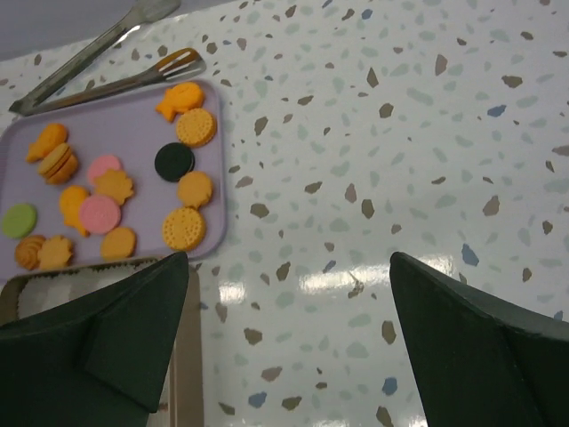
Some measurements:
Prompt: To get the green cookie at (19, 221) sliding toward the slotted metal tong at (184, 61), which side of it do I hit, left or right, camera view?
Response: left

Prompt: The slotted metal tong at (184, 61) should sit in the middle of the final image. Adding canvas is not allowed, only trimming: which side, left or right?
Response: right

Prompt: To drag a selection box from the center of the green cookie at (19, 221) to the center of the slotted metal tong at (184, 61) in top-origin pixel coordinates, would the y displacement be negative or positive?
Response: negative

